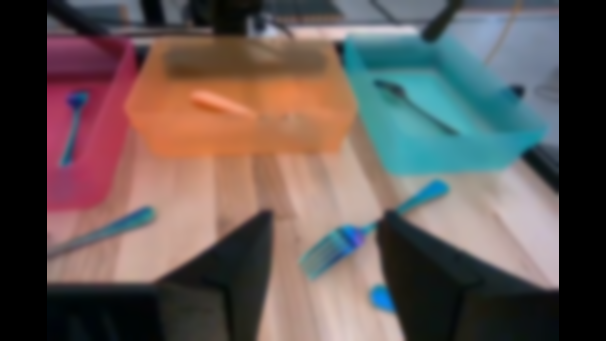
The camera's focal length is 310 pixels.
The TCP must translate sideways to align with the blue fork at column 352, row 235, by 4.2cm right.
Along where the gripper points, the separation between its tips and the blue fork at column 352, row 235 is 15.1cm.
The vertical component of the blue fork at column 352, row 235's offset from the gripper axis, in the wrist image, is 10.0cm down.
